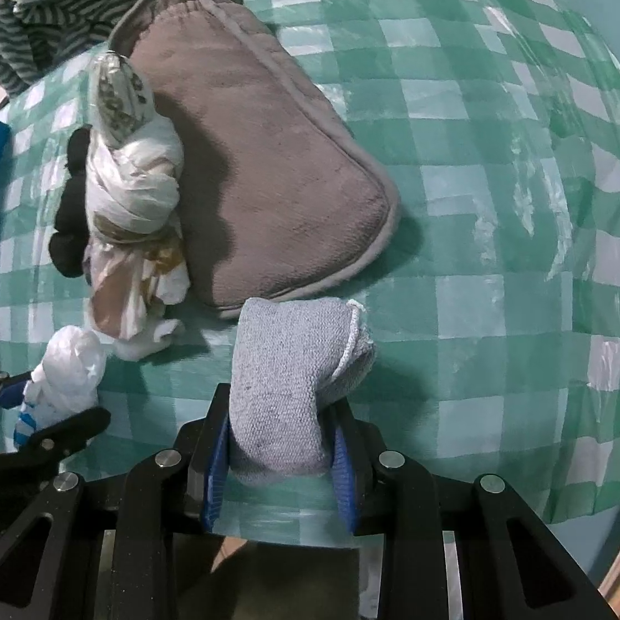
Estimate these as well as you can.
> How far off is the grey knit cloth from whoever took this picture?
100 mm
> Please tell me how long the grey knit cloth is.
56 mm
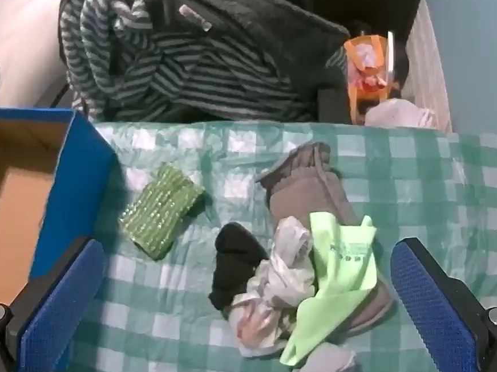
> How far off is the lime cloth at (342, 250) from whoever took this picture?
335 mm
> Please tell me how long the green knitted cloth at (148, 222) is.
104 mm
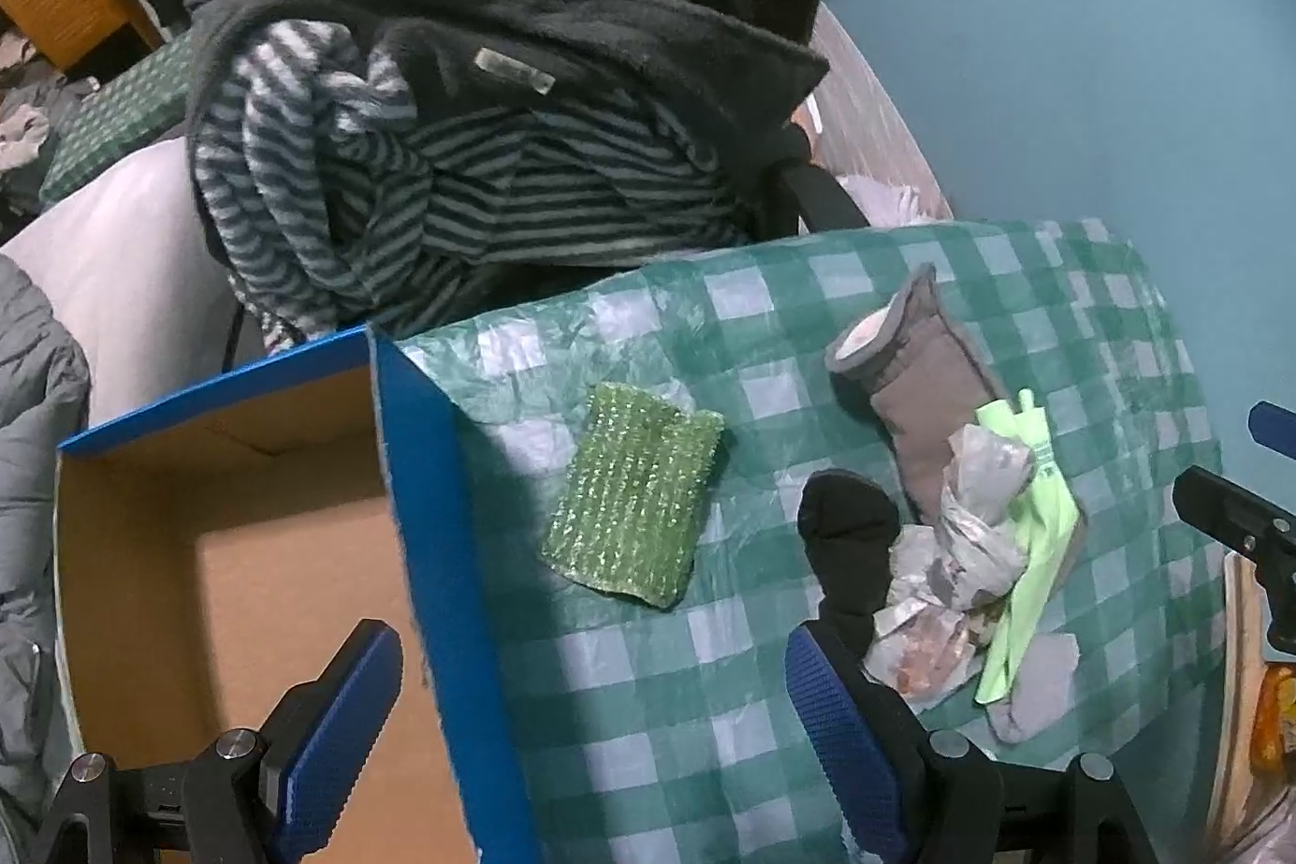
> How far off is the sparkly green knit pouch from whoever took this picture?
286 mm
> Please tell me how long the sparkly green knit pouch is.
104 mm
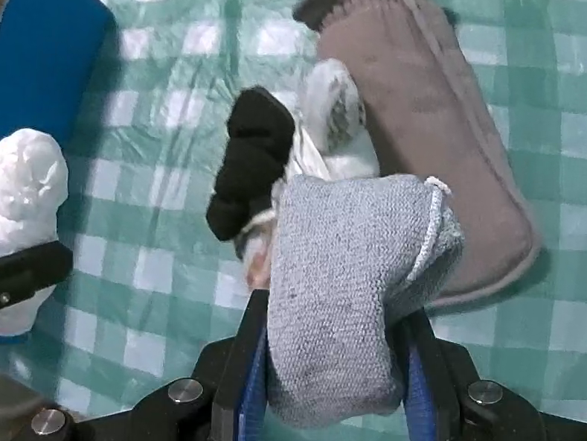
> How far off is the box at (3, 45) from whoever took this picture?
257 mm
